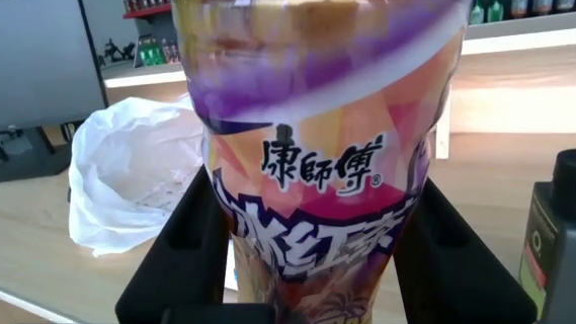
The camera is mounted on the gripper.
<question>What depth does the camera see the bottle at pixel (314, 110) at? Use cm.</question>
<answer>6 centimetres</answer>
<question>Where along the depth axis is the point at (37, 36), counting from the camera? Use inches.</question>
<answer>29 inches</answer>
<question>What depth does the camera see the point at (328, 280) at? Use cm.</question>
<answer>9 centimetres</answer>
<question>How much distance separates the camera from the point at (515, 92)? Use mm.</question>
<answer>517 millimetres</answer>
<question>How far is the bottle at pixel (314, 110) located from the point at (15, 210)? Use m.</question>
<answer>0.80 metres</answer>
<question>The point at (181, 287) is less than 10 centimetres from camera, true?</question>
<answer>yes</answer>
